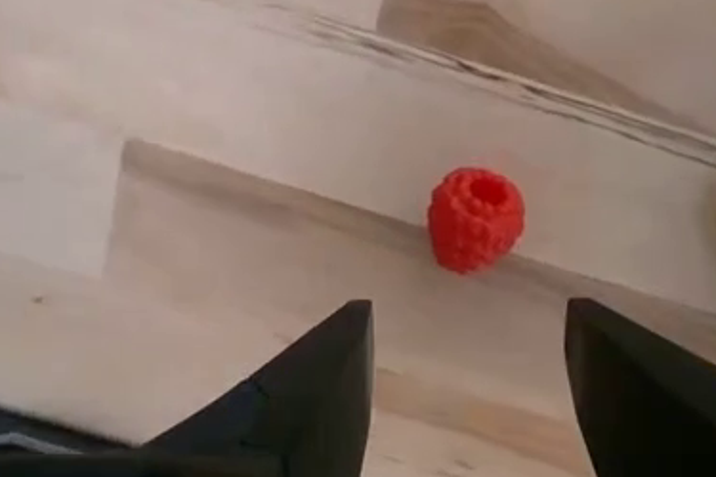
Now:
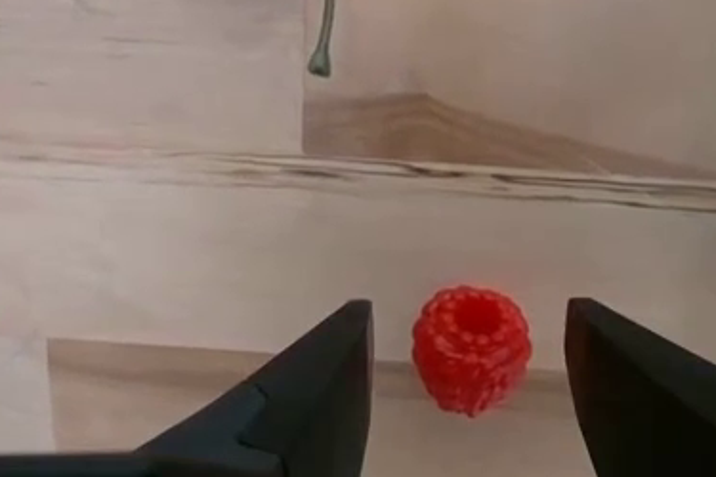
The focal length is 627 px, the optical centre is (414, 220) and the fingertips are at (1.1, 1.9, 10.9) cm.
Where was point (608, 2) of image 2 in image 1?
out of view
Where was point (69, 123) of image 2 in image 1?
out of view
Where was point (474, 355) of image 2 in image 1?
[480, 218]
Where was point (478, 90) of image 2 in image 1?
[531, 12]
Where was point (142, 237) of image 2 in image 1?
[227, 69]
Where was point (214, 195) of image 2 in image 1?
[294, 48]
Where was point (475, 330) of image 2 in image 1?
[484, 199]
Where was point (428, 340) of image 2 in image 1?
[445, 200]
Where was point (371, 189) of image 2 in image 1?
[423, 73]
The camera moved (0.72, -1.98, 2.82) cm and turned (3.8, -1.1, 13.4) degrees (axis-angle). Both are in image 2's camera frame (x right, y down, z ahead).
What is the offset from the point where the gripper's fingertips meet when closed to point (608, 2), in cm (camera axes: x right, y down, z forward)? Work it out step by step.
Match in image 1: out of view, so can't triangulate
Depth by eye ~ 12.0 cm
Right of the camera = (x - centre x) * depth / focal length = (608 - 414) * 12.0 / 627 = 3.7 cm
Down from the camera = (y - centre y) * depth / focal length = (2 - 220) * 12.0 / 627 = -4.2 cm
From the fingertips = (right, down, depth) - fingertips = (3.7, -4.2, 12.0) - (1.1, 1.9, 10.9) = (2.6, -6.1, 1.1) cm
Between the fingers? no
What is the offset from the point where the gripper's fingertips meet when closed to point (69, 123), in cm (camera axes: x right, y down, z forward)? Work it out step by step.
Match in image 1: out of view, so can't triangulate
Depth by eye ~ 12.7 cm
Right of the camera = (x - centre x) * depth / focal length = (69 - 414) * 12.7 / 627 = -7.0 cm
Down from the camera = (y - centre y) * depth / focal length = (123 - 220) * 12.7 / 627 = -2.0 cm
From the fingertips = (right, down, depth) - fingertips = (-7.0, -2.0, 12.7) - (1.1, 1.9, 10.9) = (-8.1, -3.9, 1.8) cm
Between the fingers? no
